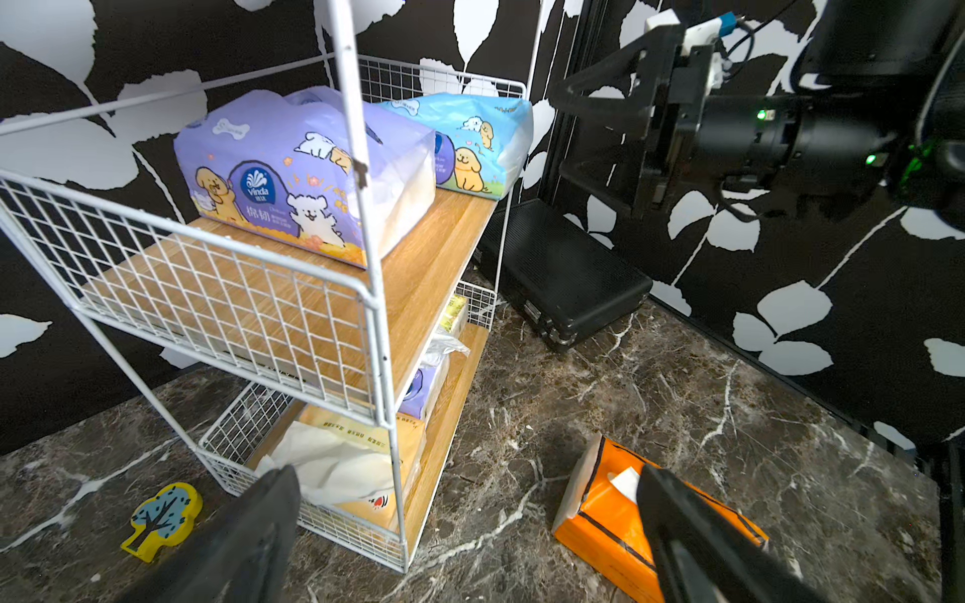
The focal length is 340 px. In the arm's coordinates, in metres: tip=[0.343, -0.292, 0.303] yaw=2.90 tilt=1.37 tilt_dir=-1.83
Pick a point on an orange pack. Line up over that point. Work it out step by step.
Orange pack: at (598, 526)
Where the gripper would land: below the image
Gap right in the image ≈ 0.131 m
Gap up in the image ≈ 0.068 m
Image right, in the arm's axes = (cos(yaw), sin(yaw)) = (cos(2.90), sin(2.90)) = (-0.971, 0.239)
Image up, in the arm's axes = (-sin(yaw), cos(yaw)) = (-0.239, -0.971)
Move = gap right * image right + gap up * image up = 0.131 * (-0.971, 0.239) + 0.068 * (-0.239, -0.971) = (-0.143, -0.035) m
Target = tip + move = (0.343, -0.292) + (-0.143, -0.035) = (0.200, -0.327) m
Length of the move = sqrt((-0.143)^2 + (-0.035)^2) = 0.147 m
Lined up to begin with (within 0.02 m)? 0.147 >= 0.02, so no
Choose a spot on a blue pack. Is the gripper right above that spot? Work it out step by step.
Blue pack: at (484, 126)
Where the gripper would land: below the image
Gap right in the image ≈ 0.007 m
Gap up in the image ≈ 0.252 m
Image right, in the arm's axes = (cos(yaw), sin(yaw)) = (cos(2.90), sin(2.90)) = (-0.971, 0.239)
Image up, in the arm's axes = (-sin(yaw), cos(yaw)) = (-0.239, -0.971)
Move = gap right * image right + gap up * image up = 0.007 * (-0.971, 0.239) + 0.252 * (-0.239, -0.971) = (-0.067, -0.243) m
Target = tip + move = (0.343, -0.292) + (-0.067, -0.243) = (0.276, -0.535) m
Length of the move = sqrt((-0.067)^2 + (-0.243)^2) = 0.252 m
Lined up (within 0.02 m)? 0.252 >= 0.02, so no
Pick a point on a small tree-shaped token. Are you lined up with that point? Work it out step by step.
Small tree-shaped token: at (162, 520)
Where the gripper would land: below the image
Gap right in the image ≈ -0.256 m
Gap up in the image ≈ 0.076 m
Image right, in the arm's axes = (cos(yaw), sin(yaw)) = (cos(2.90), sin(2.90)) = (-0.971, 0.239)
Image up, in the arm's axes = (-sin(yaw), cos(yaw)) = (-0.239, -0.971)
Move = gap right * image right + gap up * image up = -0.256 * (-0.971, 0.239) + 0.076 * (-0.239, -0.971) = (0.230, -0.135) m
Target = tip + move = (0.343, -0.292) + (0.230, -0.135) = (0.573, -0.427) m
Length of the move = sqrt(0.230^2 + (-0.135)^2) = 0.267 m
Lined up (within 0.02 m)? 0.267 >= 0.02, so no
